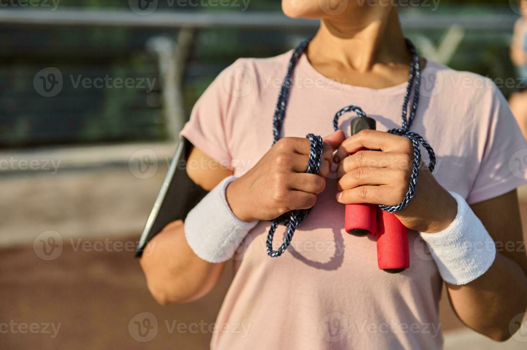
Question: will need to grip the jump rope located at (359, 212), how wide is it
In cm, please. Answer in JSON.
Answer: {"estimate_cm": 25.8}

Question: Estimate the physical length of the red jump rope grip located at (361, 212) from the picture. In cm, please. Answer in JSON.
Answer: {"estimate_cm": 12.6}

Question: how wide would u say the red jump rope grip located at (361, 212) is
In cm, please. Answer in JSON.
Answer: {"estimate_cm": 3.1}

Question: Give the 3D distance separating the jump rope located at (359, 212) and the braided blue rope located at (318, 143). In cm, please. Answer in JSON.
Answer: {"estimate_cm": 8.5}

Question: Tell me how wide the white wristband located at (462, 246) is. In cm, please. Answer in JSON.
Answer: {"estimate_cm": 7.5}

